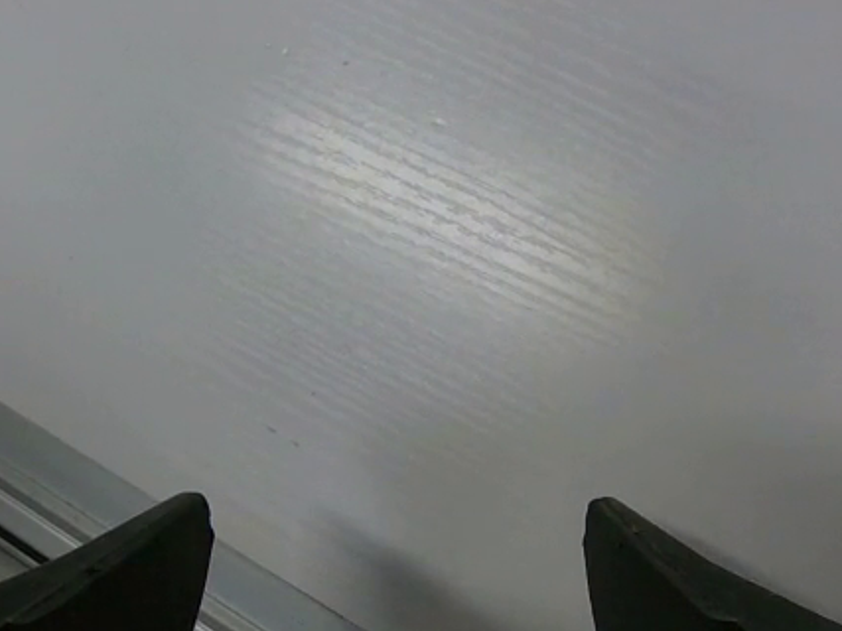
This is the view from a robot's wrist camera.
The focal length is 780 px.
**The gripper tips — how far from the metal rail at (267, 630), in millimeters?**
Around 73 millimeters to the metal rail at (267, 630).

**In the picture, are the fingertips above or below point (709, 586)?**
The fingertips appear above point (709, 586) in the picture.

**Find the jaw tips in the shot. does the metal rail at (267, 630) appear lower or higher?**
In the shot, the metal rail at (267, 630) appears lower than the jaw tips.

